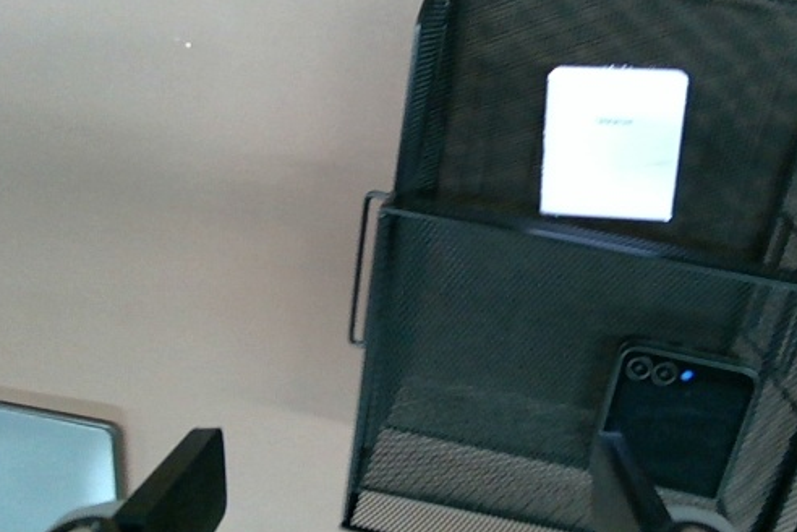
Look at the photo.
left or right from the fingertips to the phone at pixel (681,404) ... right
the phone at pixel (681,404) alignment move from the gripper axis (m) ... 0.131 to the right, 0.057 down
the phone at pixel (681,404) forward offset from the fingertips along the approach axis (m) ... 0.159
